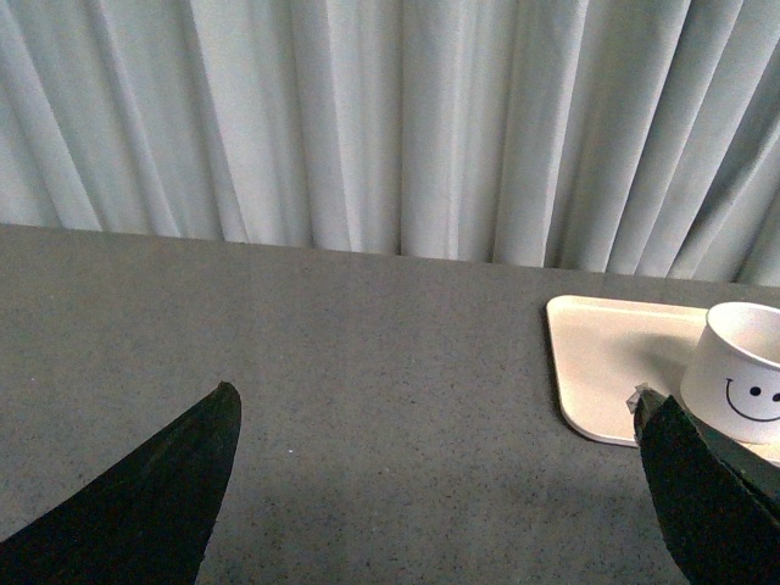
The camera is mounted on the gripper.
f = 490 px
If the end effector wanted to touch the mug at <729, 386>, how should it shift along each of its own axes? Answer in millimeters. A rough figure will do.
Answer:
253 mm right, 174 mm down and 209 mm forward
